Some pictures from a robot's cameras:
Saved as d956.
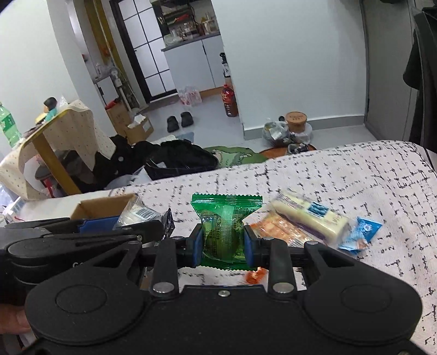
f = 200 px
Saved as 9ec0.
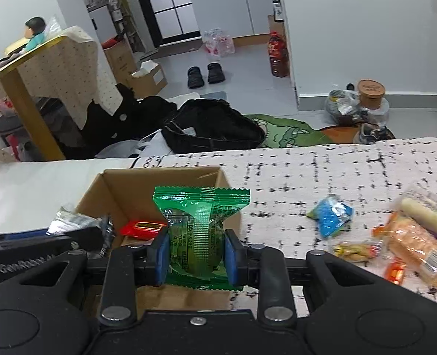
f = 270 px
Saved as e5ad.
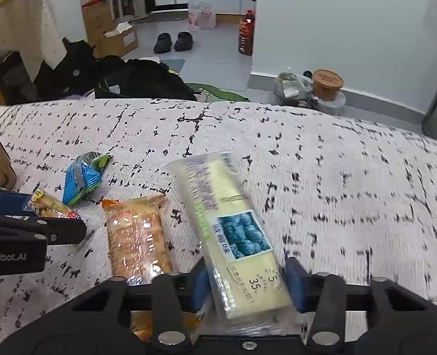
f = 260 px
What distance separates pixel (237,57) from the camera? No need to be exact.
about 1.49 meters
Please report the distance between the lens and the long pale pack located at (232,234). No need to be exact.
about 0.13 meters
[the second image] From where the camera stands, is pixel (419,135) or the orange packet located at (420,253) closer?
the orange packet located at (420,253)
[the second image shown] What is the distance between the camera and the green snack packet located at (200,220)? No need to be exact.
about 0.13 meters
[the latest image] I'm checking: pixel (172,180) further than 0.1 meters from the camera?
yes
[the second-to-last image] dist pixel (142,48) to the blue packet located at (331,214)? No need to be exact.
about 3.14 meters
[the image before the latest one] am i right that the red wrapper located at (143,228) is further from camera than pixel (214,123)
no
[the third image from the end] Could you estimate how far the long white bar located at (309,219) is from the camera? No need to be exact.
about 0.26 meters
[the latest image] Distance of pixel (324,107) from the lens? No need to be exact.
about 1.01 meters
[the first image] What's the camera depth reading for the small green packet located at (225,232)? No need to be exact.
about 0.13 meters
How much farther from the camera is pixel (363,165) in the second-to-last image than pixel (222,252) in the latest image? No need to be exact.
0.22 meters
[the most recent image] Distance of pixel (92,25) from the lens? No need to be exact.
about 1.44 meters
